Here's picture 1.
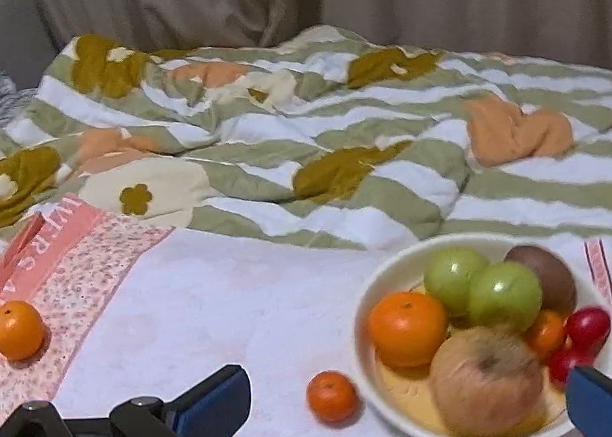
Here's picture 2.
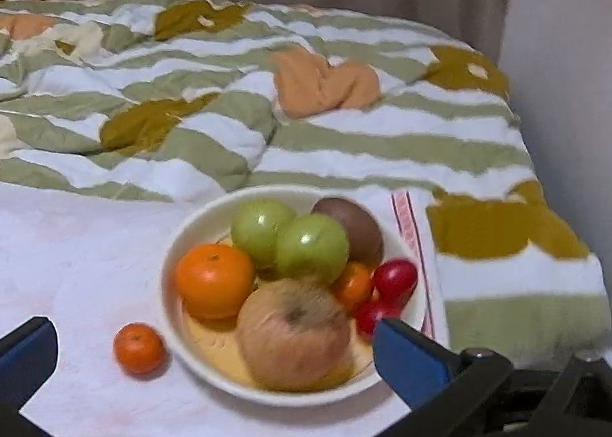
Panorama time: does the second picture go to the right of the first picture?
Yes.

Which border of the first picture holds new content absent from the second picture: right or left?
Left.

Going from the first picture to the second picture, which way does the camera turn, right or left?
Right.

